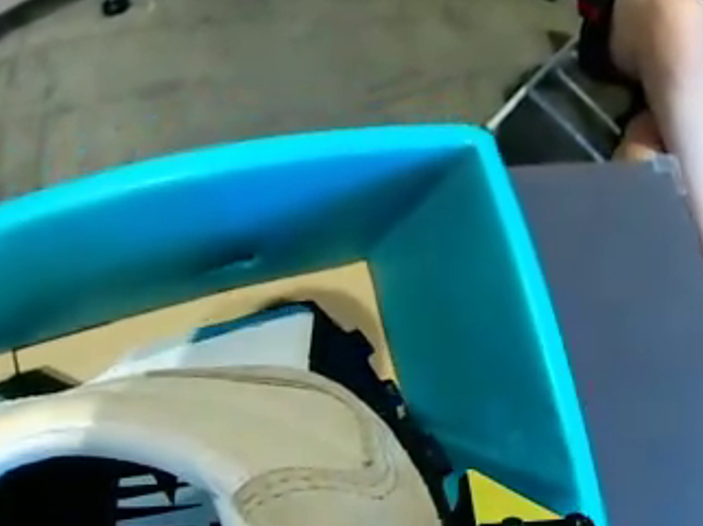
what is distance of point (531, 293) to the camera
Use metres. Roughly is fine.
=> About 0.12 metres
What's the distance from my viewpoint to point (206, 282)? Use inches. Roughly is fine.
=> About 8 inches
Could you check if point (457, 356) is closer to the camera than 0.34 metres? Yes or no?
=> Yes
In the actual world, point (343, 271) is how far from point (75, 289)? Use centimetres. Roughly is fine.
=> About 14 centimetres
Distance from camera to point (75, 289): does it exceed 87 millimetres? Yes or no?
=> Yes
